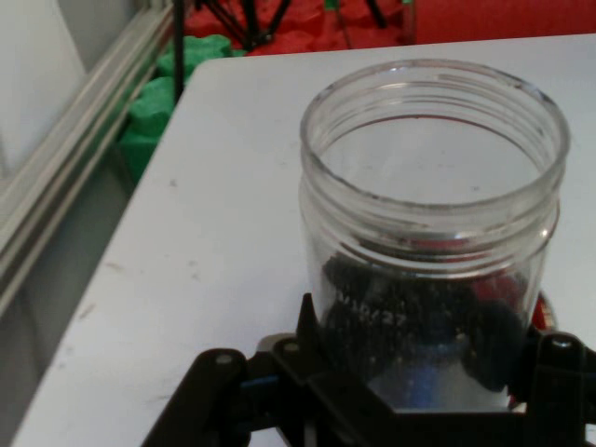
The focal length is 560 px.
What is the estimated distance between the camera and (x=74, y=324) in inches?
19.12

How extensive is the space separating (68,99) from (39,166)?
0.188 m

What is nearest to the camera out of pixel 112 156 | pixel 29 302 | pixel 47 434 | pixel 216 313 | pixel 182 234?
pixel 47 434

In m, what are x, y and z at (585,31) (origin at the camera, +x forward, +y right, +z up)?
(0.800, 0.404, 0.271)

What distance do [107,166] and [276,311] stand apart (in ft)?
1.926

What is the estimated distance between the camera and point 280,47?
946 millimetres

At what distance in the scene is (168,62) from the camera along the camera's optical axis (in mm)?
959

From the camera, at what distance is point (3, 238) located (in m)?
0.602

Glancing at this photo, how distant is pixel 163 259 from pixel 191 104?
0.931 feet

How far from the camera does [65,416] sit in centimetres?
42.1

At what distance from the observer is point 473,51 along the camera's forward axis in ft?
2.445

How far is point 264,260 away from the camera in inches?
20.29

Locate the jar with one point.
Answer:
(432, 250)

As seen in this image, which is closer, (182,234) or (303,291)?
(303,291)

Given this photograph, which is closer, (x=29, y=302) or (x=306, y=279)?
(x=306, y=279)

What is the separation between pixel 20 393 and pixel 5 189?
0.269 m

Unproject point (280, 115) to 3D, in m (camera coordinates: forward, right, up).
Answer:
(0.695, -0.022, 0.133)

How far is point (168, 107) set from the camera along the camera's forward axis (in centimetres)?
85.4
